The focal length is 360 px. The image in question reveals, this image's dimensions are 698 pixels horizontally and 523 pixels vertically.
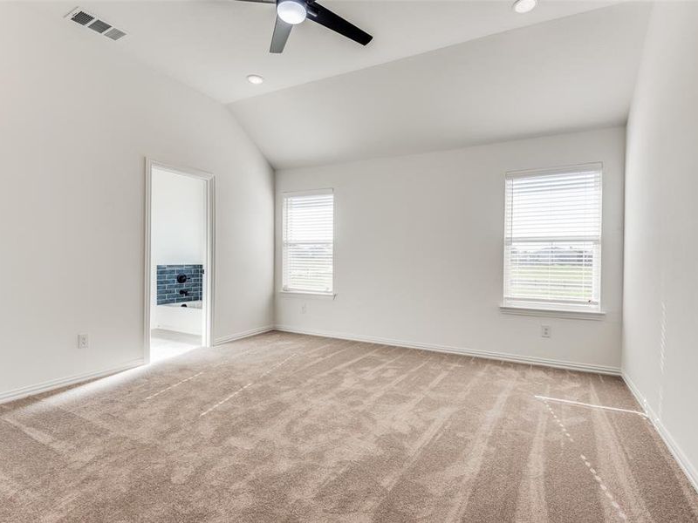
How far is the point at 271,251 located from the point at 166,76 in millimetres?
2549

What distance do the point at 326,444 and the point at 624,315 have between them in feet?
9.99

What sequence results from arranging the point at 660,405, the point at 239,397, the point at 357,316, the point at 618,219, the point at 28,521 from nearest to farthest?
the point at 28,521 < the point at 660,405 < the point at 239,397 < the point at 618,219 < the point at 357,316

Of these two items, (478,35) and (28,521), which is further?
(478,35)

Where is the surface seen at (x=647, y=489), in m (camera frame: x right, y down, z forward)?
(1.46, 1.11, 1.71)

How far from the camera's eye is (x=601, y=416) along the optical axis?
8.34 ft

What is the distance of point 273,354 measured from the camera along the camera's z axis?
165 inches

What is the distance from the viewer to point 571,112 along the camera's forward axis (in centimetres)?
344

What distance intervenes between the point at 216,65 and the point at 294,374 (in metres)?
3.14

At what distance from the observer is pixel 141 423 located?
8.10 feet

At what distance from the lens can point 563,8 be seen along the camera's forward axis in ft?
8.60

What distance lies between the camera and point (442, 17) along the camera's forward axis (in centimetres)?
278

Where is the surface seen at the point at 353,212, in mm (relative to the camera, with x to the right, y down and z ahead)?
(74, -673, 4950)

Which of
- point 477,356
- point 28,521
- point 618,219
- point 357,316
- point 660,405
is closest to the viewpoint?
point 28,521

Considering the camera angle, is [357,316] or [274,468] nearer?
[274,468]

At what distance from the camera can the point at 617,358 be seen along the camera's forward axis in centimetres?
347

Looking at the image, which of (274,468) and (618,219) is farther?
(618,219)

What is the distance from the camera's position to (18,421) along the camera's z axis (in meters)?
2.50

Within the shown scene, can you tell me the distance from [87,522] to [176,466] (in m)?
0.44

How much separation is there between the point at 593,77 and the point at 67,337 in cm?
507

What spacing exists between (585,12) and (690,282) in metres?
2.13

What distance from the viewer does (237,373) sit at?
3513mm

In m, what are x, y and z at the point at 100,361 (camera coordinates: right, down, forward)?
(-2.27, 0.92, 3.42)
